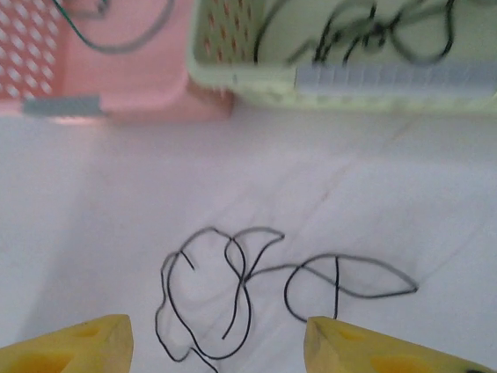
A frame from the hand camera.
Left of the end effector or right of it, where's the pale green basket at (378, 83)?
right
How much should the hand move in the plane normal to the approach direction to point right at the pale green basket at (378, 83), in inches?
2.7 in to the right, 2.1 in up
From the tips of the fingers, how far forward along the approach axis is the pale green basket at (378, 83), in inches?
3.5 in
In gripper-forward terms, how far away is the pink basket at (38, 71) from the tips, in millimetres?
277 mm
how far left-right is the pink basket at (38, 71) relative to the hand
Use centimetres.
17.0 cm to the left
